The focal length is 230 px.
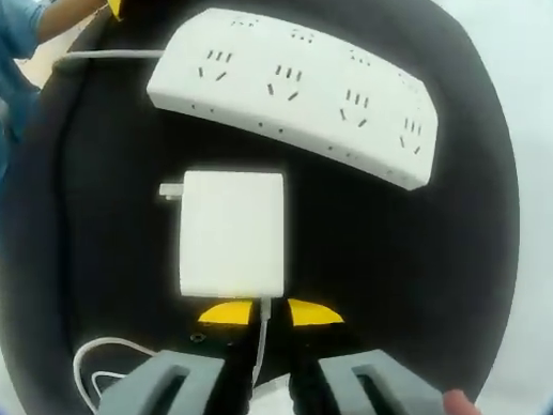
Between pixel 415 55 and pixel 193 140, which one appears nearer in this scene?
pixel 193 140

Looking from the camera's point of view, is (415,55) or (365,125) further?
(415,55)

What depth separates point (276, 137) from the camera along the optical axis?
139 mm

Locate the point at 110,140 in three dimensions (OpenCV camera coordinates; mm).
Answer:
(-123, -48, 129)

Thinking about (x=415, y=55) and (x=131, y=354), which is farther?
(x=415, y=55)

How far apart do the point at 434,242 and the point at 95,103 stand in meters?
0.31

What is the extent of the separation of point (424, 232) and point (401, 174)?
5.8 cm

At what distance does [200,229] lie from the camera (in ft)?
0.34

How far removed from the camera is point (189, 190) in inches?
4.12

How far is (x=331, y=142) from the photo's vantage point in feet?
0.43

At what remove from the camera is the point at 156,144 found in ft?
0.44

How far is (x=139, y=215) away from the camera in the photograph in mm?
127

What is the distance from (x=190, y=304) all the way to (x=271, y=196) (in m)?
0.08

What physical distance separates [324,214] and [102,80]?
22.2 centimetres

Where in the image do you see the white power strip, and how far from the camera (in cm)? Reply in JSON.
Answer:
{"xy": [296, 94], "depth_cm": 12.2}

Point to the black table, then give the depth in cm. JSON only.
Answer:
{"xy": [441, 258], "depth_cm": 15.5}

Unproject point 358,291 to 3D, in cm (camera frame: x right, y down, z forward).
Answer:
(5.7, 5.8, 14.1)

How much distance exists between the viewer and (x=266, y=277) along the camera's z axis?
10.5cm

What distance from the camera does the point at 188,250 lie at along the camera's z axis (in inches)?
3.94

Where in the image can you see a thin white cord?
(262,337)
